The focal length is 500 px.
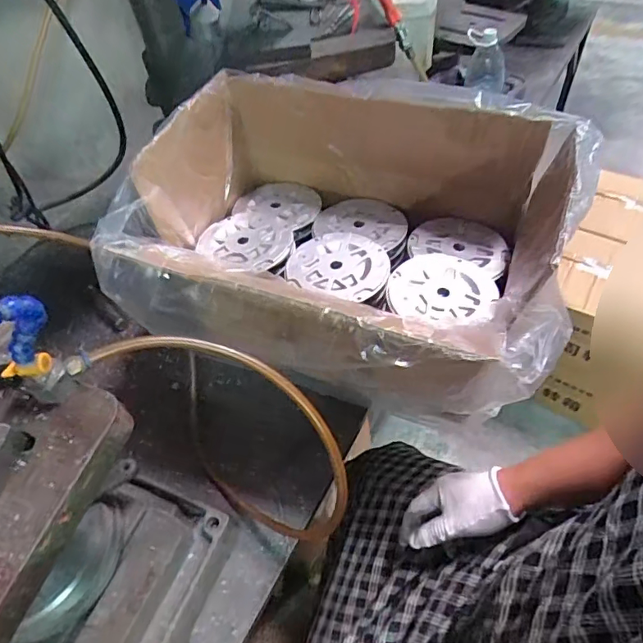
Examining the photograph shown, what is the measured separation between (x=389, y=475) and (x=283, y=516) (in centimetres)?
15.7

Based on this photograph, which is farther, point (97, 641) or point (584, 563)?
point (97, 641)

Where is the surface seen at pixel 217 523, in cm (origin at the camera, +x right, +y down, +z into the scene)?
(-12.8, 25.0, 62.3)

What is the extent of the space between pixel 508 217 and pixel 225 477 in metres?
0.541

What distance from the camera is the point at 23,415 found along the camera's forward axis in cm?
42.7

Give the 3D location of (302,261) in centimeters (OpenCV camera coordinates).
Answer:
(-2.6, -8.2, 68.8)

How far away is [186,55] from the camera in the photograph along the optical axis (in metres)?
0.846

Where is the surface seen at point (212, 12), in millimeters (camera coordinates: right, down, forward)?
(-196, -553, 903)

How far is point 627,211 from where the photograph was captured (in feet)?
4.046

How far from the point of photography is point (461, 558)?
55.0cm

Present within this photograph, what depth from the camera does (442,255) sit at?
0.676 m

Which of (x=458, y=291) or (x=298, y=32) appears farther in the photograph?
(x=298, y=32)

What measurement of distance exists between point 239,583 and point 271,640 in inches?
15.99

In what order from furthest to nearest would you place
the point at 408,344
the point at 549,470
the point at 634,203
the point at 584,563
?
the point at 634,203 > the point at 549,470 > the point at 408,344 > the point at 584,563

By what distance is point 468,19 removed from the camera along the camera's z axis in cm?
138.5

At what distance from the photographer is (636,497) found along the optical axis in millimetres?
293

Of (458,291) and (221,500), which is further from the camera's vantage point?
(221,500)

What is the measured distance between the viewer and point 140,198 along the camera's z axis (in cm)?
61.0

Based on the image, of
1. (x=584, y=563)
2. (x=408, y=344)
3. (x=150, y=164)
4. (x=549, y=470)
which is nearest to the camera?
(x=584, y=563)

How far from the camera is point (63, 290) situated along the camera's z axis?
1042 mm

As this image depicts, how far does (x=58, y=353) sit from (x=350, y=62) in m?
0.665

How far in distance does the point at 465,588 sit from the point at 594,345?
81.8cm

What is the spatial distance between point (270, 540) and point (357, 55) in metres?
0.717
